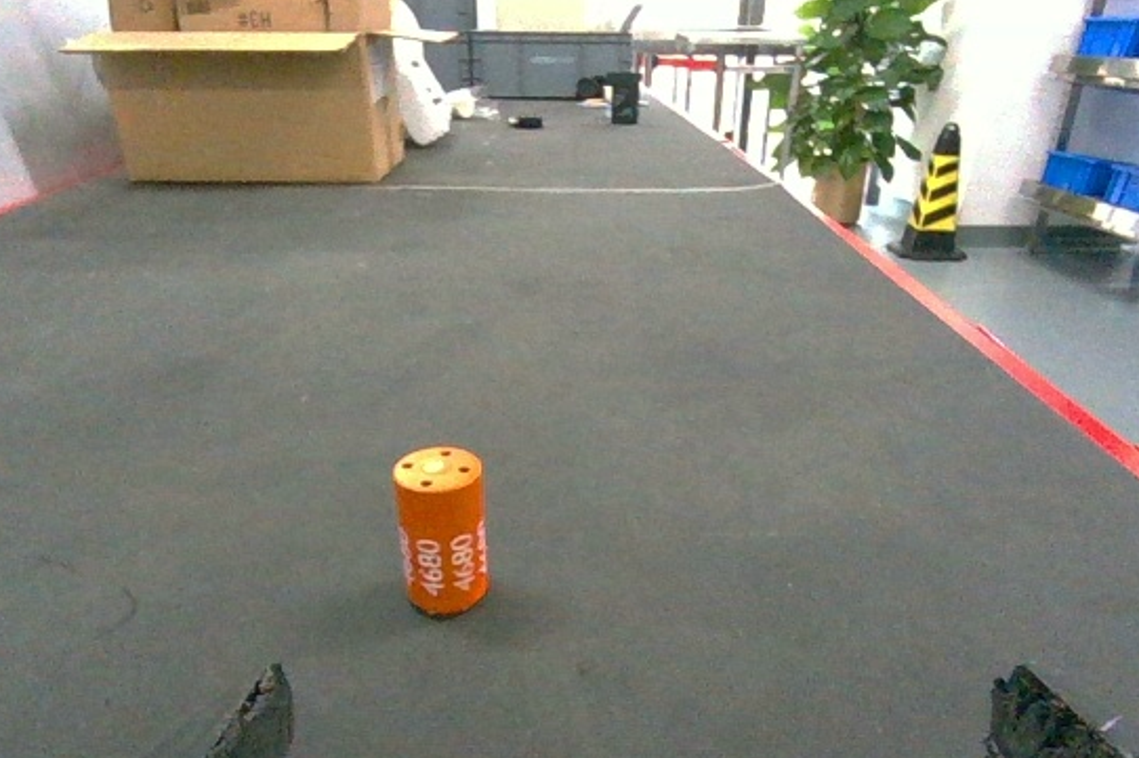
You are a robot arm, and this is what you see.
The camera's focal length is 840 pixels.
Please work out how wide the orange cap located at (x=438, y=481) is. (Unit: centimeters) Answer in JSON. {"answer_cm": 4.2}
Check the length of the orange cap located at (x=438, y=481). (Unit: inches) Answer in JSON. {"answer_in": 3.4}
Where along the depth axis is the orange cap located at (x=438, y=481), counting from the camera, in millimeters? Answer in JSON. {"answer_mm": 410}
